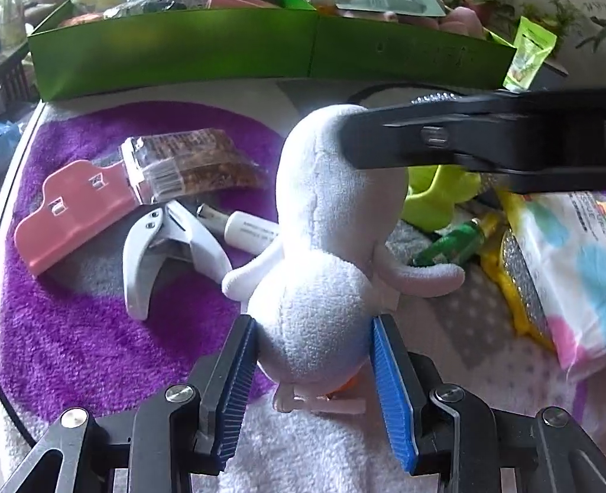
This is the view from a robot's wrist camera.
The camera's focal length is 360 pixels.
From where the picture was taken, point (118, 300) is about 159 millimeters away.
A straight line from point (380, 142) to point (256, 345) would be 76 millimeters long.
Checking point (408, 239) against point (380, 142), the one with less depth is point (380, 142).
In this image, the depth of point (347, 265) is roughly 127 millimeters.
The camera sees point (88, 392) at a depth of 128 millimeters.
For point (256, 345) versus point (535, 391), closer to the camera is point (256, 345).
